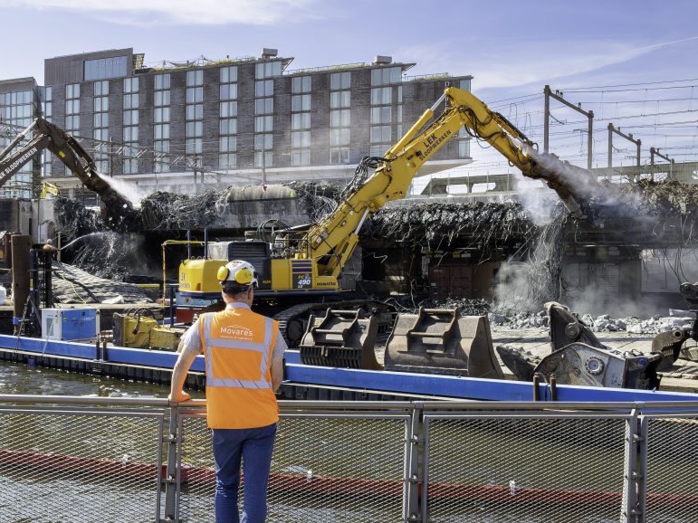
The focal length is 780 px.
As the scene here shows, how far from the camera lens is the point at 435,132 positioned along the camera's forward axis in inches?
822

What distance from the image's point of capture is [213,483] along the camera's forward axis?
197 inches

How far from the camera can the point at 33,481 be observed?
5214 mm

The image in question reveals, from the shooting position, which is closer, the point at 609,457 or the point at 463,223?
the point at 609,457

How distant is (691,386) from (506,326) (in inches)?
486

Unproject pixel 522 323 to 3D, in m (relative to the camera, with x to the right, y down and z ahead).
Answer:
(5.13, 1.84, 23.03)

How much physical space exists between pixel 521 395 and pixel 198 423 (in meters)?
7.09

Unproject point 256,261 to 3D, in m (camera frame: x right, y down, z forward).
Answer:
(-2.26, 0.01, 18.90)

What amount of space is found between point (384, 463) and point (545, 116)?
25.0 metres

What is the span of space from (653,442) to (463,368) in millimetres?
6468

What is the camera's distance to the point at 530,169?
72.7ft

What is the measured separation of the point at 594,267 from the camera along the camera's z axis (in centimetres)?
2791

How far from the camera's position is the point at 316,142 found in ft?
255

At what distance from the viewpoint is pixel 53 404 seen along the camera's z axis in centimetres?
523

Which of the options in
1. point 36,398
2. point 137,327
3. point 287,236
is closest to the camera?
point 36,398

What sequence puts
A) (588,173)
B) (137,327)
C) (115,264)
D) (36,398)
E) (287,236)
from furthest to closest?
1. (115,264)
2. (588,173)
3. (287,236)
4. (137,327)
5. (36,398)

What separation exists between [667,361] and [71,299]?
22183 millimetres

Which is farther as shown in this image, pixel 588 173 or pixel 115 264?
pixel 115 264

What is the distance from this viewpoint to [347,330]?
13333 millimetres

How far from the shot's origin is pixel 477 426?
5178 mm

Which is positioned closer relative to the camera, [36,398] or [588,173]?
[36,398]

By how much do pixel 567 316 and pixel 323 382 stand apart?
13.5 ft

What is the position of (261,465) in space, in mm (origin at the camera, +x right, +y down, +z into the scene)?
(-475, 1105, 4165)
